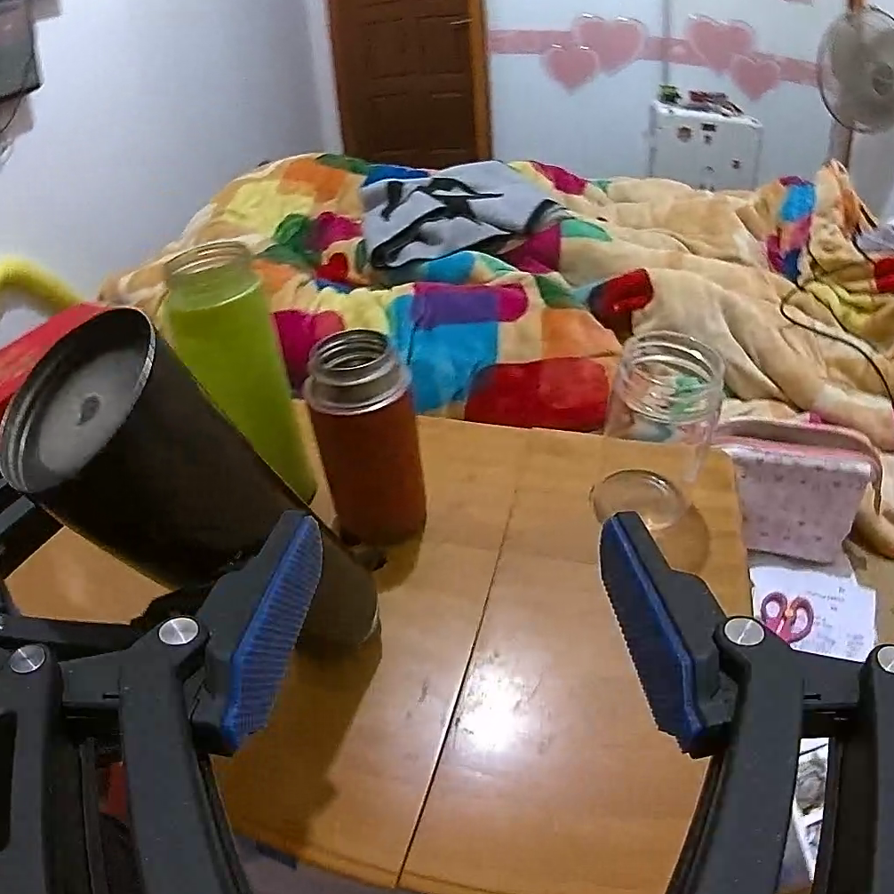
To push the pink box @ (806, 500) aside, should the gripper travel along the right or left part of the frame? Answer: right
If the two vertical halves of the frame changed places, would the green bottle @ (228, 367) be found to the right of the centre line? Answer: yes
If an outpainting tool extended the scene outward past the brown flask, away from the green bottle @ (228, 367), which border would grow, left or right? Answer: right
